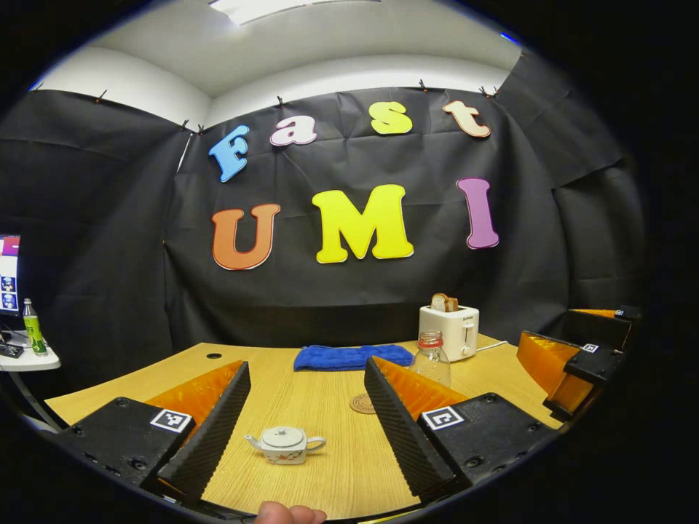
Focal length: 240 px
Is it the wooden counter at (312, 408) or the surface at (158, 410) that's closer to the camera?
The surface at (158, 410).

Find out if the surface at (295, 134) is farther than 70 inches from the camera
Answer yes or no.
No.

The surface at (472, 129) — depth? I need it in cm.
81.5 centimeters.

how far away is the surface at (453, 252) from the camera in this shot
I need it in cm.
78.2 centimeters.

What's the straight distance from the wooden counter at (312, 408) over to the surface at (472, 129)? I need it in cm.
130.0 centimeters.

